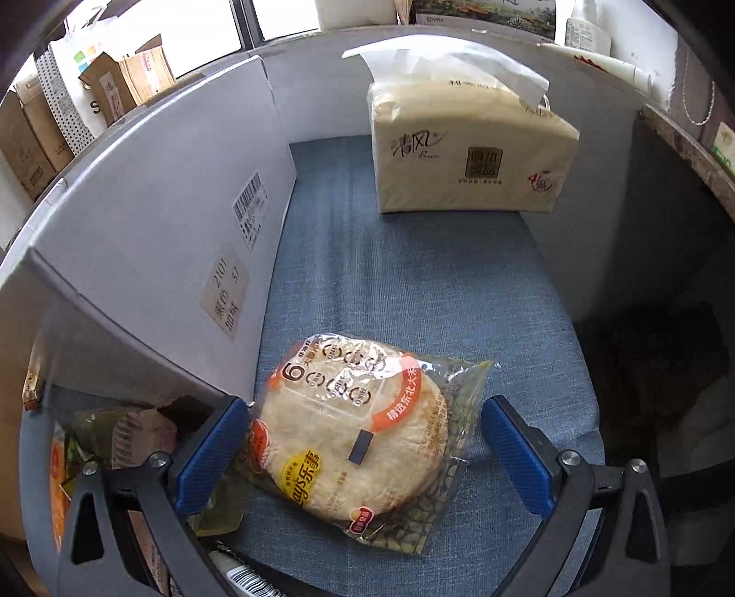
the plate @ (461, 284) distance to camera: Not in the image.
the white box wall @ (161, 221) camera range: 72mm.
